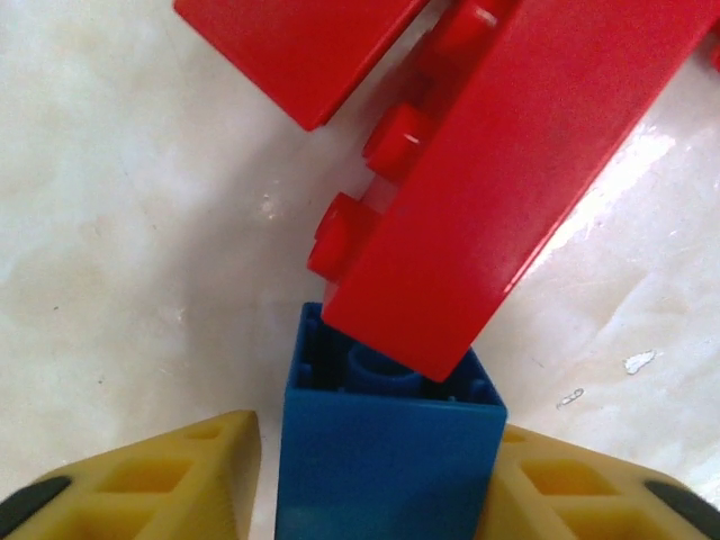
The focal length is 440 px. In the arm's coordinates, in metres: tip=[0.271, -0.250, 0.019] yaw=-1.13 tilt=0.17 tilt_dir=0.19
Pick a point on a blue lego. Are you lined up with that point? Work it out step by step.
Blue lego: pixel (388, 450)
Where the gripper would land: (356, 435)
Gap right in the picture ~ 0.004 m
Gap up in the picture ~ 0.017 m, after correcting for the viewing angle (in raw pixels, the point is below the landing spot)
Picture right, in the arm's axes = (cos(yaw), sin(yaw)) = (cos(-1.13), sin(-1.13)) = (0.427, -0.904)
Picture up, in the arm's axes = (-sin(yaw), cos(yaw)) = (0.904, 0.427)
Move = gap right * picture right + gap up * picture up = 0.004 * (0.427, -0.904) + 0.017 * (0.904, 0.427) = (0.017, 0.004) m
Goal = tip + move = (0.271, -0.250) + (0.017, 0.004) = (0.288, -0.246) m
Length of the move = sqrt(0.017**2 + 0.004**2) = 0.017 m
Lined up (within 0.02 m)? 0.017 < 0.02, so yes
